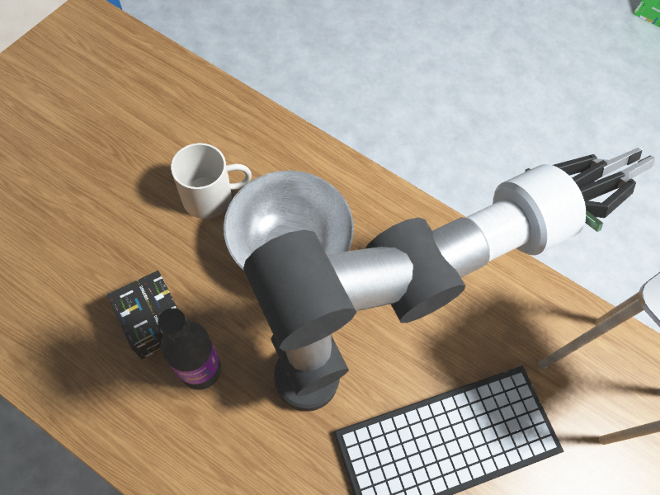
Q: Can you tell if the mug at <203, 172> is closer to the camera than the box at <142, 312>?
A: No
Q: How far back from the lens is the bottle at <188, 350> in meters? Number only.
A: 0.696
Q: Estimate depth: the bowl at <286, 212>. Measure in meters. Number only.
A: 0.961
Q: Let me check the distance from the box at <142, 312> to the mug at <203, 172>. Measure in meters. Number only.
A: 0.273
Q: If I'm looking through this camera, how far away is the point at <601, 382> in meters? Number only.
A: 0.883
